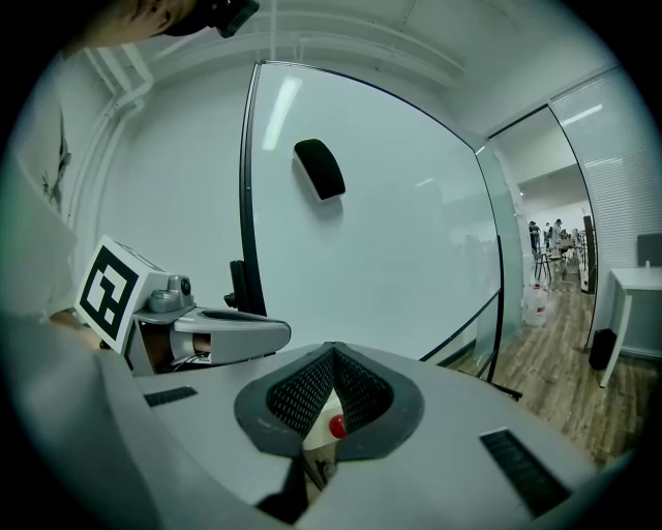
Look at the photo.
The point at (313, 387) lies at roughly 0.079 m from the camera.
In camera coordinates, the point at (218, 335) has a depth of 0.097 m.
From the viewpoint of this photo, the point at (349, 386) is 0.084 m away.
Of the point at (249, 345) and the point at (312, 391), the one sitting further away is the point at (249, 345).
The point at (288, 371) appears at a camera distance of 0.068 m.
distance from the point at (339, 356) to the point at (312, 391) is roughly 0.028 m
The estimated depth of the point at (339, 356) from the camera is 0.094 m.
